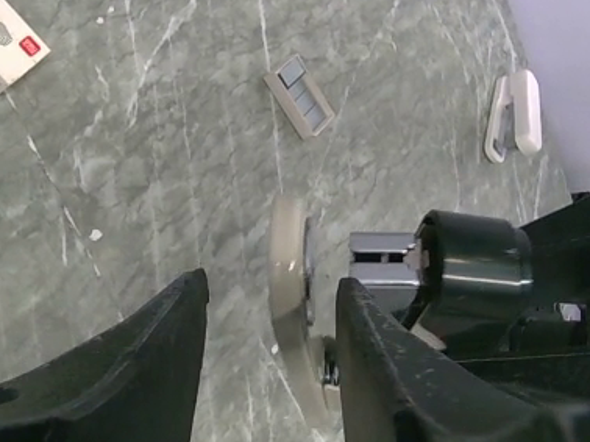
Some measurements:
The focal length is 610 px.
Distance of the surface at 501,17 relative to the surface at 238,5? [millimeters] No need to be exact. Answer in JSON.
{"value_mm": 404}
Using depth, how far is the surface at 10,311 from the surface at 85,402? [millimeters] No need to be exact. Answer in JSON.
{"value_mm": 246}
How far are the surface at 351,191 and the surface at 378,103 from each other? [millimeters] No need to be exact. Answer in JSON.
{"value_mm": 88}
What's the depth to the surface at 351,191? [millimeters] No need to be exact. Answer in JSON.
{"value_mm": 474}
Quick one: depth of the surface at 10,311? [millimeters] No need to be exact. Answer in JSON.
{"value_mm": 292}
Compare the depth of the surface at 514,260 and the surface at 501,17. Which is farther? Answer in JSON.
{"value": "surface at 501,17"}
